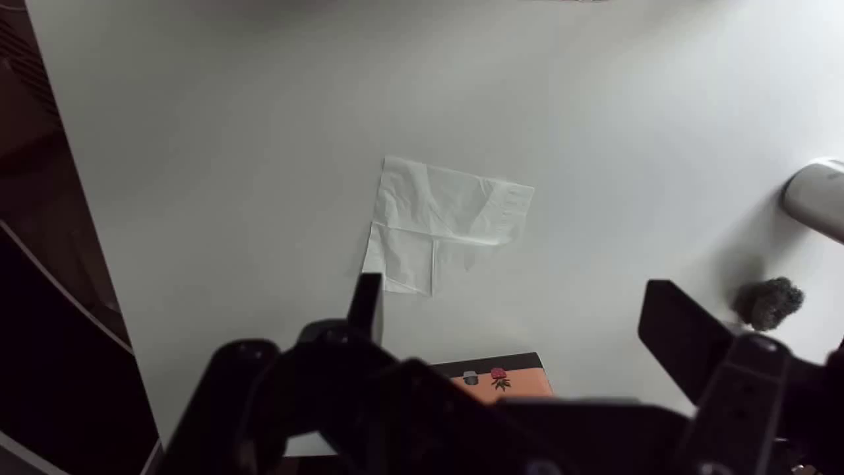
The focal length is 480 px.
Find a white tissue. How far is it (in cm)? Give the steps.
Position in the image: (450, 213)
Edges: (373, 220), (500, 247)
Size in pixels = sqrt((500 - 373)^2 + (247 - 220)^2) = 130 px
Actual size ≈ 19.2 cm
Distance = focal length * actual size / size in pixels = 480 * 19.2 / 130 = 70.9 cm
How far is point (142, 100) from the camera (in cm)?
58.9
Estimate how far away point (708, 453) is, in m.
0.073
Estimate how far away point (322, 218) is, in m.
0.679
